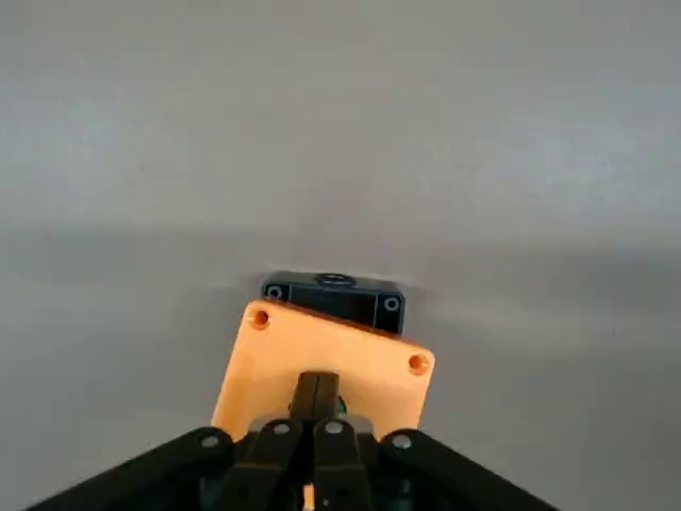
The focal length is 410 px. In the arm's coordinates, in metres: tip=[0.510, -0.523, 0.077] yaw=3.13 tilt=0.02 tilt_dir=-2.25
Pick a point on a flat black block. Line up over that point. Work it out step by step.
Flat black block: pixel (333, 298)
Where the gripper would land: (327, 336)
Offset right in the image ~ 0.004 m
Offset up in the image ~ 0.028 m
Image right, in the arm's axes = (cos(yaw), sin(yaw)) = (cos(3.13), sin(3.13)) = (-1.000, 0.012)
Image up, in the arm's axes = (-sin(yaw), cos(yaw)) = (-0.012, -1.000)
Move = offset right * image right + offset up * image up = 0.004 * (-1.000, 0.012) + 0.028 * (-0.012, -1.000) = (-0.004, -0.028) m
Goal = tip + move = (0.510, -0.523) + (-0.004, -0.028) = (0.506, -0.551) m
Length of the move = sqrt((-0.004)**2 + (-0.028)**2) = 0.028 m
Lined up before the move (within 0.02 m)? 0.028 >= 0.02, so no
